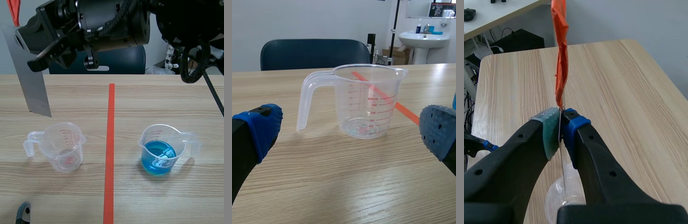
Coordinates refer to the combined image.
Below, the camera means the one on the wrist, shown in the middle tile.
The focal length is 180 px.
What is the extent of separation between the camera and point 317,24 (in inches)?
42.86

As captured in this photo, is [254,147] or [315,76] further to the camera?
[315,76]

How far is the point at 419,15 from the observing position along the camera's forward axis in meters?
2.113

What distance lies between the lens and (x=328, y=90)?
0.430m

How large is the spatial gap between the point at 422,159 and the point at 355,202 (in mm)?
106

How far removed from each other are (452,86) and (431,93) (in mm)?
100

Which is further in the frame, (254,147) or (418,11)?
(418,11)

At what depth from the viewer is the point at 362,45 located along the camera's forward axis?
30.66 inches

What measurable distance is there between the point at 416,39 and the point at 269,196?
7.477 feet

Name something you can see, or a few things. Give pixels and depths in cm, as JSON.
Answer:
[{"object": "dark chair", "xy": [313, 53], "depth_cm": 73.4}]

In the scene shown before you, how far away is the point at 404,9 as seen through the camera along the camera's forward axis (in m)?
2.088

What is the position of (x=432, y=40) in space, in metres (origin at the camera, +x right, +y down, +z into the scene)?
(0.960, -0.781, 2.043)

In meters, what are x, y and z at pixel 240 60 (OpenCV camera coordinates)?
(-0.530, -0.264, 0.906)

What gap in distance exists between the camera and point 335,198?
0.555 feet

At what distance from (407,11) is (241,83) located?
7.133 ft

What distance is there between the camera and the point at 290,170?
0.197m

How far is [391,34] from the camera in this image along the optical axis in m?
1.650

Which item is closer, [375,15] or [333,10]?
[333,10]
